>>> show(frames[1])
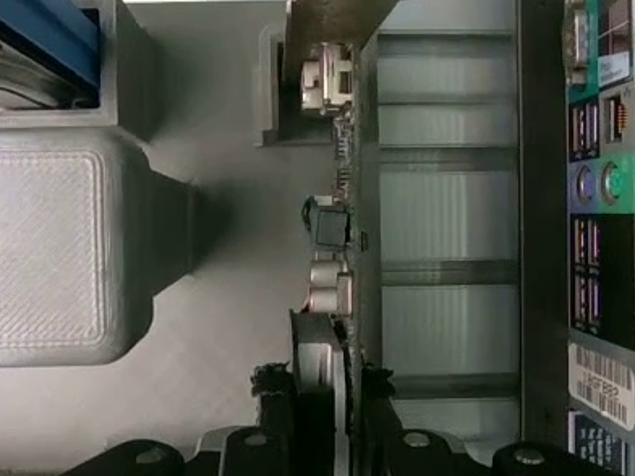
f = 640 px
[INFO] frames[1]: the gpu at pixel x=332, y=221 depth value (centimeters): 15.2
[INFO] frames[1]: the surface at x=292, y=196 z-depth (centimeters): 21.9
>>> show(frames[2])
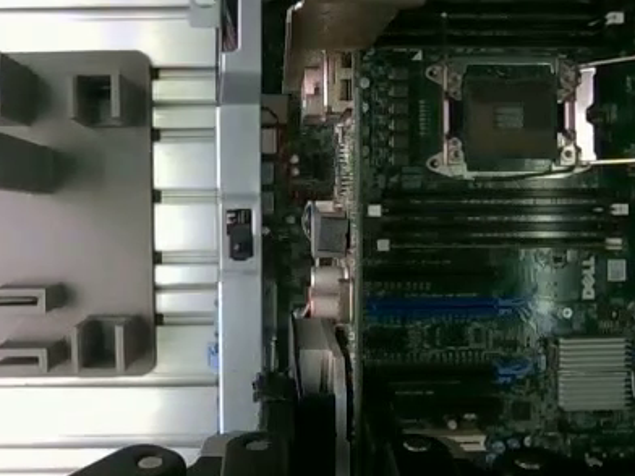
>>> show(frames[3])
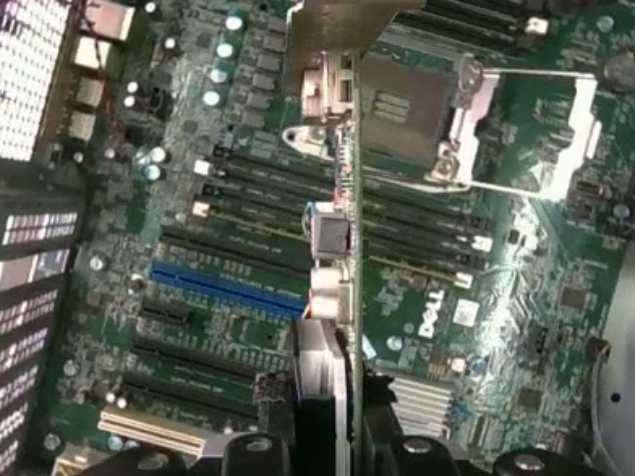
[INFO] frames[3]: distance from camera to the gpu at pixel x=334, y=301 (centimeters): 15.4
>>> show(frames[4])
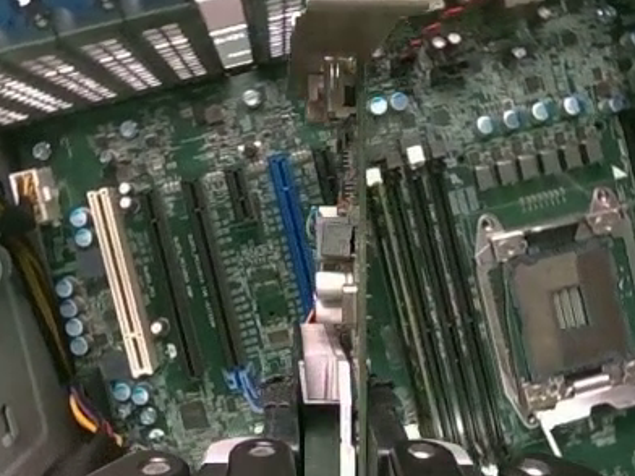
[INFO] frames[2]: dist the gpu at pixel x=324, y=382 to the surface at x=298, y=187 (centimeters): 25.2
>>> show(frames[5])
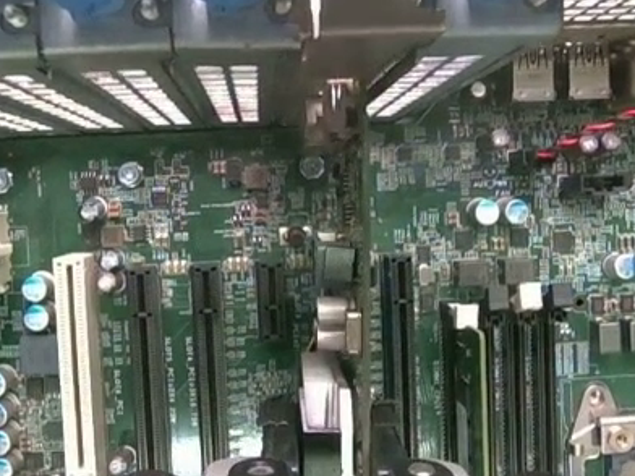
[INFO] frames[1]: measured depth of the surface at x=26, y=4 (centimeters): 12.4
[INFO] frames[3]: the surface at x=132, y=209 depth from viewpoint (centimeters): 33.7
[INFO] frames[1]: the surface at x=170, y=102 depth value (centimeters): 21.4
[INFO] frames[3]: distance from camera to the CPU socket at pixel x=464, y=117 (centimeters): 33.3
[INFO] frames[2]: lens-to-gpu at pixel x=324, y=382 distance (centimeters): 14.7
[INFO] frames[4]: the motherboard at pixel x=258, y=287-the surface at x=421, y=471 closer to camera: surface at x=421, y=471
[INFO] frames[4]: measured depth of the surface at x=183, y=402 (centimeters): 29.6
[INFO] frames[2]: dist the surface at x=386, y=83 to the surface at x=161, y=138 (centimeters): 14.7
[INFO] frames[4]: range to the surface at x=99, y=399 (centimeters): 28.3
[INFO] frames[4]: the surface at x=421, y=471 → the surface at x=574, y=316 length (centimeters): 22.7
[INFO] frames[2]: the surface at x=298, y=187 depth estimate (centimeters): 39.0
